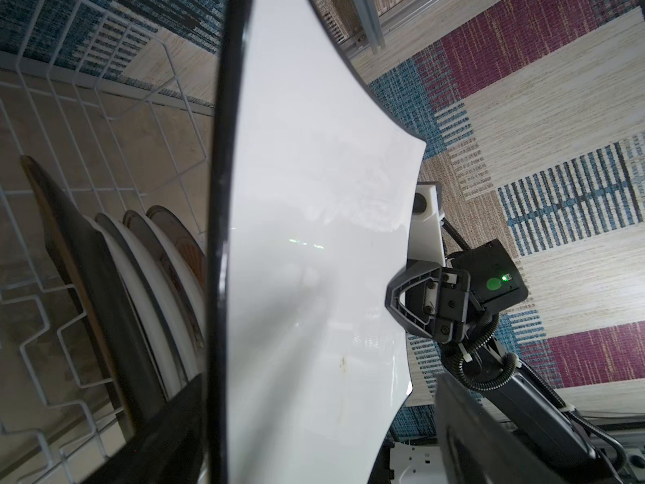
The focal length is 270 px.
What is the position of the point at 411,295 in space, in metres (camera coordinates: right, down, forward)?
(0.084, 0.047, 0.257)

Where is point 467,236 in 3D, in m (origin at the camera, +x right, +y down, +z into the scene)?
(0.352, -0.013, 0.656)

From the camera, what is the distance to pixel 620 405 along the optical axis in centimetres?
64.5

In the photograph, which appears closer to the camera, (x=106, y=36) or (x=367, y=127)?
(x=367, y=127)

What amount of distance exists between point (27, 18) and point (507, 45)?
2.538 feet

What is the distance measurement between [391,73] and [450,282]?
553mm

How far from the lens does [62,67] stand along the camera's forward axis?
36.8 cm

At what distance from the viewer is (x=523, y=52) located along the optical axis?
54.3 centimetres

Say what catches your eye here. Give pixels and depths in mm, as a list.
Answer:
- large white square plate (316,251): 97 mm

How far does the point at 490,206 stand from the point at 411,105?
0.289 meters

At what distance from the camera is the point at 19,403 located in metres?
0.237

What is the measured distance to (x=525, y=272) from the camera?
2.086 feet

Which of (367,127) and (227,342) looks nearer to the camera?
(227,342)

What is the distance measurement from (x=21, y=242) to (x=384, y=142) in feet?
1.143

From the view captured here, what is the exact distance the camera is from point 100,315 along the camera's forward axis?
4.90 inches

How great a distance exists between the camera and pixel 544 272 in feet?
2.041

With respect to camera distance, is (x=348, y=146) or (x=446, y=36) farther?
(x=446, y=36)

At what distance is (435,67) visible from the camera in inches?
23.55
